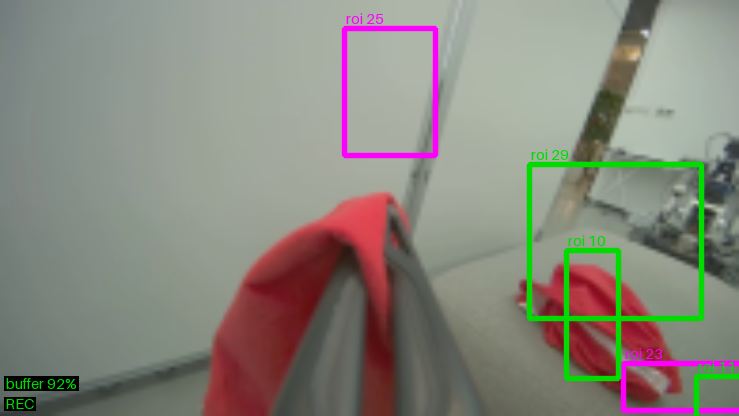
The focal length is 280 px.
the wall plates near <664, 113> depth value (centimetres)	281
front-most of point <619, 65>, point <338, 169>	point <338, 169>
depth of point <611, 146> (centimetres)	329
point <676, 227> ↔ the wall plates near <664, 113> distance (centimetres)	178
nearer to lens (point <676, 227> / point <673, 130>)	point <676, 227>
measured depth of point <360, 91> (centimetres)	58
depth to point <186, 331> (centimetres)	55
